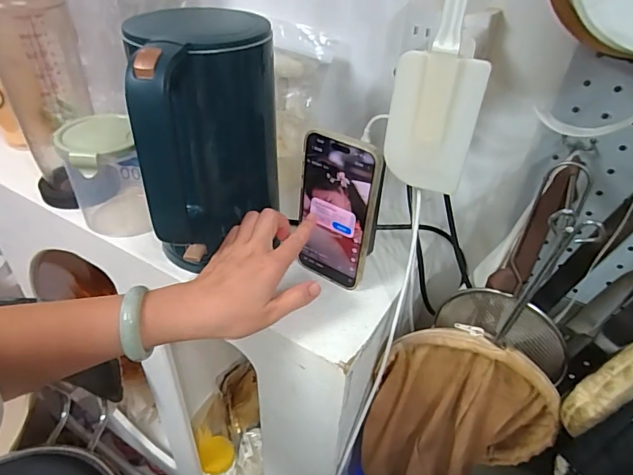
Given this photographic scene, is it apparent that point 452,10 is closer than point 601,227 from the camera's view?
Yes

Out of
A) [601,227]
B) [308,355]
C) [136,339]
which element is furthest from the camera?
[601,227]

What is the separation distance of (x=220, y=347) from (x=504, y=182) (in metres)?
0.619

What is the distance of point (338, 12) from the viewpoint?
514 millimetres

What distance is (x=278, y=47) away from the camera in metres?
0.541

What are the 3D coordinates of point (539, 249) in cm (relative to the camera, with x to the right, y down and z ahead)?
(21.4, 1.2, 42.7)

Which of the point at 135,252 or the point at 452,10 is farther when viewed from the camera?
the point at 135,252

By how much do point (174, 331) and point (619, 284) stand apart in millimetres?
475

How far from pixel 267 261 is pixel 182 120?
0.140 m

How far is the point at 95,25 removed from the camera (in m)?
0.547

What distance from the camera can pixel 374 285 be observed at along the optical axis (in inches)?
19.25

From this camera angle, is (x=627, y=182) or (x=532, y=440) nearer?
(x=627, y=182)

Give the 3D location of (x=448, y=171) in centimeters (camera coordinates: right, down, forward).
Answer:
(10.6, -5.3, 35.8)

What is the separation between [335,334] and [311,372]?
46 millimetres

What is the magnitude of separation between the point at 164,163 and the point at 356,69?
272 mm

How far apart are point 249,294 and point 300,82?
291 millimetres

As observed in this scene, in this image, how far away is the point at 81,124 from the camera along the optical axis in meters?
0.515

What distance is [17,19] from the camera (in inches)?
17.66

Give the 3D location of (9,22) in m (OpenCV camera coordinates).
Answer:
(-0.311, -0.217, 0.450)

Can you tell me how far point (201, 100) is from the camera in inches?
14.89

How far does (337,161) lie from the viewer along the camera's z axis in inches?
16.27

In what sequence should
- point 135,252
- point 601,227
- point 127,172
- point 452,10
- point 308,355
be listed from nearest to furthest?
point 452,10
point 308,355
point 601,227
point 135,252
point 127,172

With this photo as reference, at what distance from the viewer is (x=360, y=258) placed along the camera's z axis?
45.7 centimetres
